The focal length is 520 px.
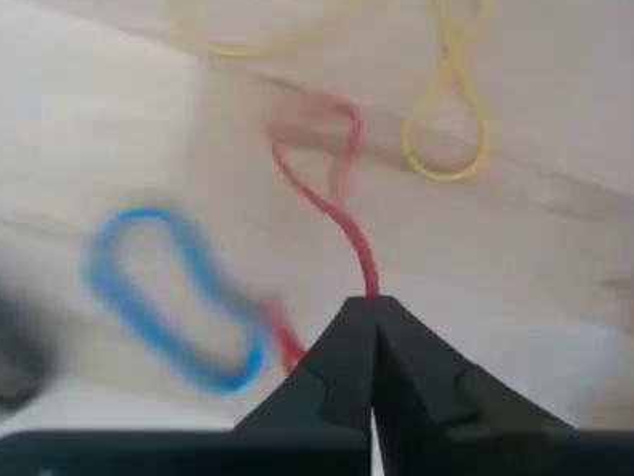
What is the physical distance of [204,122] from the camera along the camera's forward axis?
166mm

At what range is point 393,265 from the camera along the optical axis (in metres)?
0.182

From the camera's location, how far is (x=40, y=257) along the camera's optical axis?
0.176 meters

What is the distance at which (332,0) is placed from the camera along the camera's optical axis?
0.515 ft

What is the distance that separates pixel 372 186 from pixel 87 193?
0.308 ft

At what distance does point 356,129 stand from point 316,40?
0.030m

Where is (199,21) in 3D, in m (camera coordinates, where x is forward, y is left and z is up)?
(0.157, 0.036, 0.066)

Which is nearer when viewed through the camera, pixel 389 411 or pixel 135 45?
pixel 389 411

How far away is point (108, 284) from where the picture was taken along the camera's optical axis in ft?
0.588

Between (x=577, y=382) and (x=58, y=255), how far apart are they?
0.196 meters

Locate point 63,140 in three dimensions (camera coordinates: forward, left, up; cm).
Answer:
(16.5, 8.1, 3.1)

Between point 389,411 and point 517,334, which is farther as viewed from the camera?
point 517,334

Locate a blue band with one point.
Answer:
(172, 297)

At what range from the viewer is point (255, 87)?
16.3 centimetres

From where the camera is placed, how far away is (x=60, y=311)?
0.595 ft

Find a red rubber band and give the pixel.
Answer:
(322, 143)

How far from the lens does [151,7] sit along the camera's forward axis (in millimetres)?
155

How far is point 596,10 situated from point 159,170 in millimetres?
149

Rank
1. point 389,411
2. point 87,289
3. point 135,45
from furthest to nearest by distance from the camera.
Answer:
point 87,289, point 135,45, point 389,411
